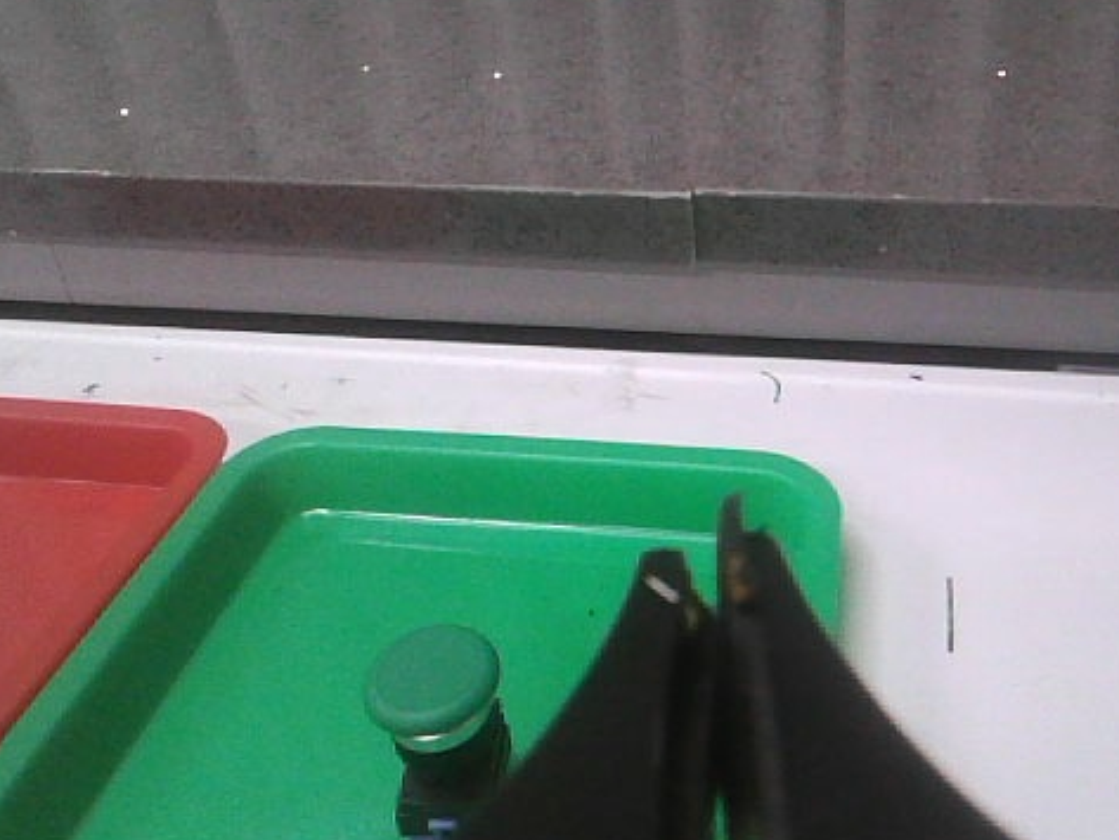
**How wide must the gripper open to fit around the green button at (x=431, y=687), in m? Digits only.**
0.035

